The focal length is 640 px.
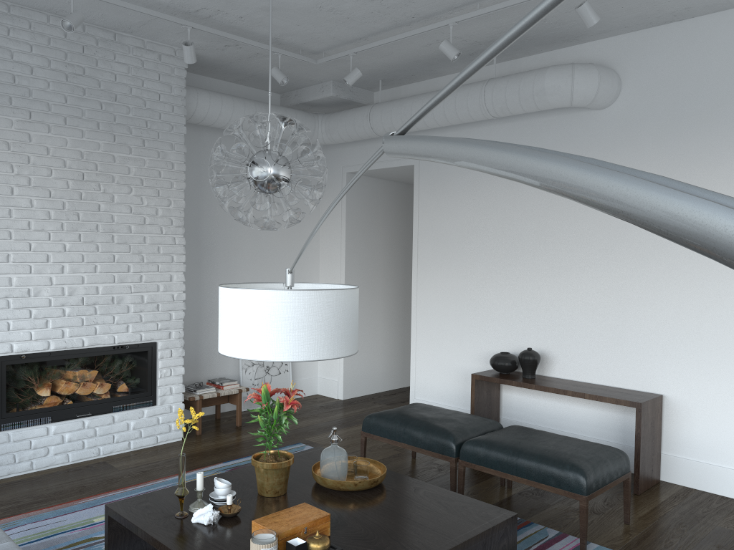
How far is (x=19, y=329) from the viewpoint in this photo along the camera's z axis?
14.3 ft

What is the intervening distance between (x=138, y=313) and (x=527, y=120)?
350 centimetres

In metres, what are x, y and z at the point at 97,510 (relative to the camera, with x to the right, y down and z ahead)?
(-1.61, 1.41, 3.80)

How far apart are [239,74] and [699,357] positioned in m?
4.51

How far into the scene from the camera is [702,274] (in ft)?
14.2

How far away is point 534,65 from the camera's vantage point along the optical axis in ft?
17.0

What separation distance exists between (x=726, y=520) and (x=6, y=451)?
466 centimetres

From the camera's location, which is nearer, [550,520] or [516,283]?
[550,520]

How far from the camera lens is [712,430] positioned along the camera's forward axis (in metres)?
4.29

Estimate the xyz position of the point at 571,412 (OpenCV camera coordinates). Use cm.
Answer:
(161, 108, 500)

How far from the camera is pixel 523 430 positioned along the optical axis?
4.03m

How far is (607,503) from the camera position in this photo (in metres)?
4.06

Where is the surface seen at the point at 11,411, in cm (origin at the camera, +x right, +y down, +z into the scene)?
(-244, 94, 436)

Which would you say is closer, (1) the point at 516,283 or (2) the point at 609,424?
(2) the point at 609,424

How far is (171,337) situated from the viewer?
17.0 feet

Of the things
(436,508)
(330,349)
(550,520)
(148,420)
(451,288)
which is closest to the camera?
(330,349)

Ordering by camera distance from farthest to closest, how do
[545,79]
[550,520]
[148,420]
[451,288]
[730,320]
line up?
[451,288] > [148,420] > [545,79] > [730,320] > [550,520]

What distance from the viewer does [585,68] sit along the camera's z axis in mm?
4572

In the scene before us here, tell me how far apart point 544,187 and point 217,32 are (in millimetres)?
4669

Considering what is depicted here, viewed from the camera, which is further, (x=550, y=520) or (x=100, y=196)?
(x=100, y=196)

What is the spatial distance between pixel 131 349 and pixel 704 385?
4175 mm

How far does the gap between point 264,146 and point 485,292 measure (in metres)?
3.25

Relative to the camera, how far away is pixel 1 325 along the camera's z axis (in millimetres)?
4281
